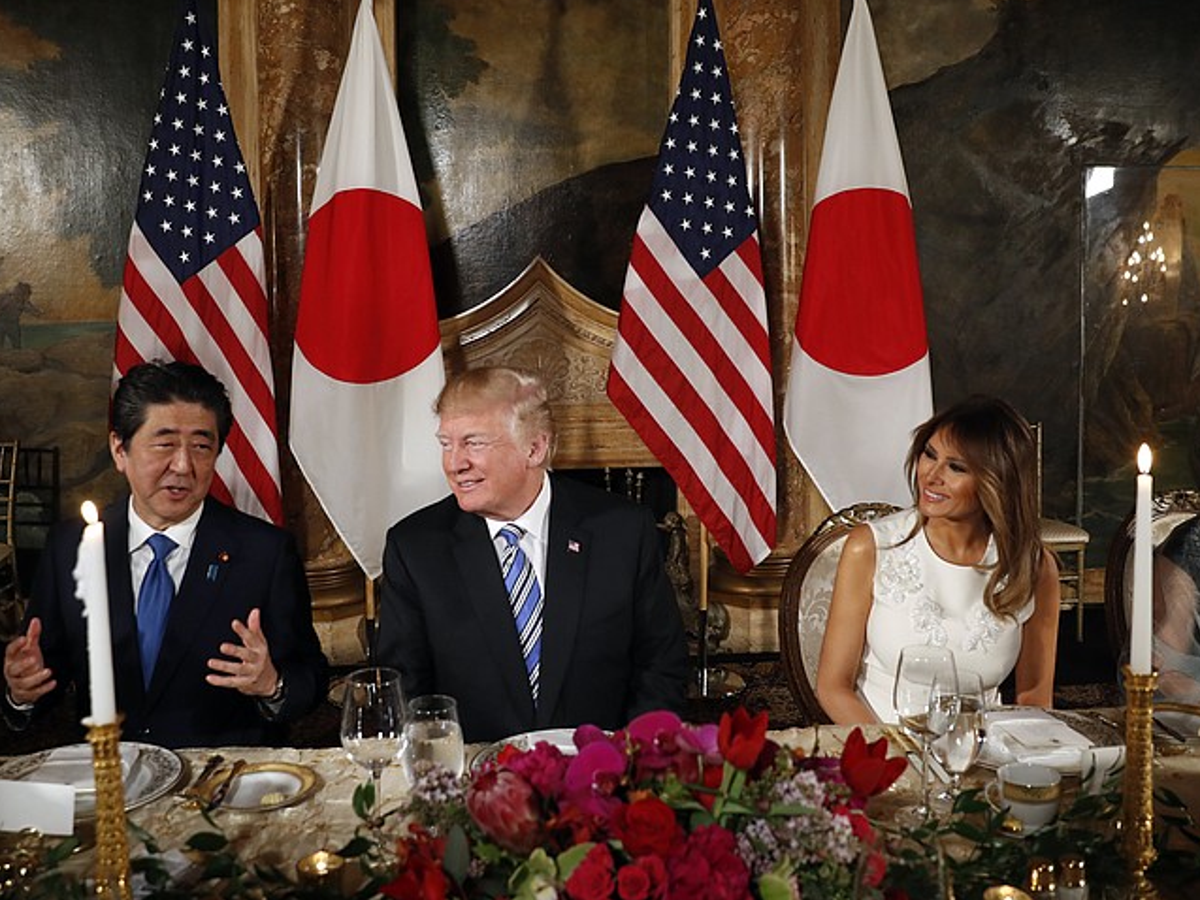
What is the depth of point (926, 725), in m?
1.77
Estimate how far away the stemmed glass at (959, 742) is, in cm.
171.5
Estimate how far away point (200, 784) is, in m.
1.98
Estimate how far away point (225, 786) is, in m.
1.97
